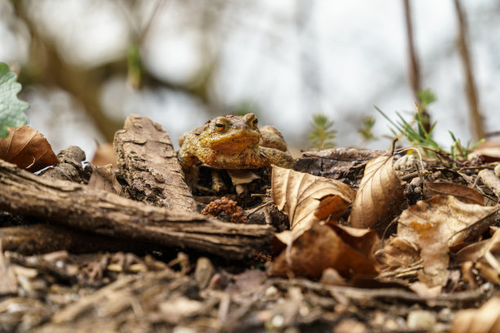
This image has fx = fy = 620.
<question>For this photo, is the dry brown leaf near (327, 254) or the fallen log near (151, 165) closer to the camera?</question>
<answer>the dry brown leaf</answer>
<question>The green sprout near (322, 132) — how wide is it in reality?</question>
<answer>around 2.1cm</answer>
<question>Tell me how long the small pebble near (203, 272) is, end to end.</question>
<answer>around 1.4cm</answer>
